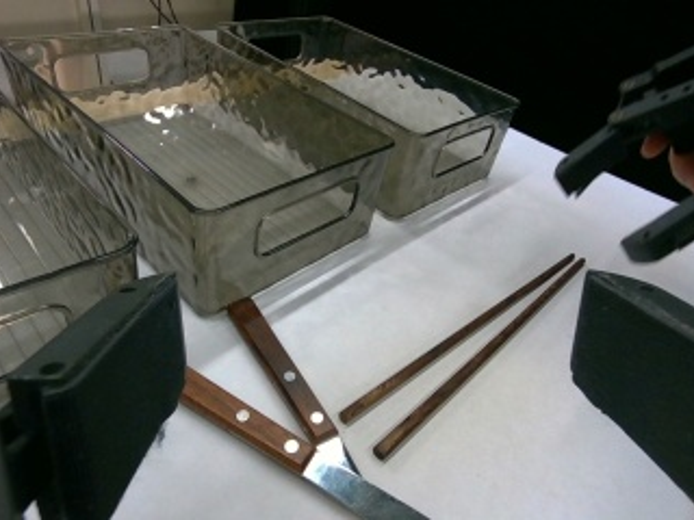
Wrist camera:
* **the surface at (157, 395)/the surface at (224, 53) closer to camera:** the surface at (157, 395)
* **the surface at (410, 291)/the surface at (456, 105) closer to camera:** the surface at (410, 291)
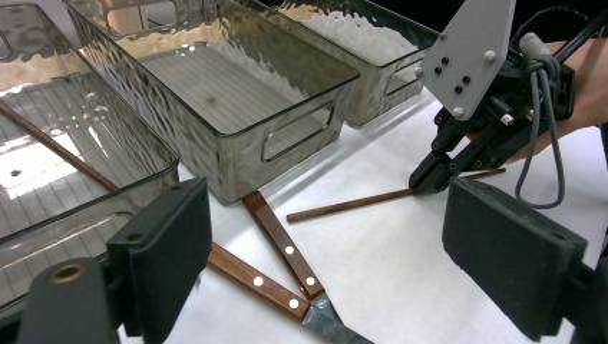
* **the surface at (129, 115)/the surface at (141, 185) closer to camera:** the surface at (141, 185)
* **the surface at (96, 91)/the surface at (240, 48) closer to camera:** the surface at (96, 91)
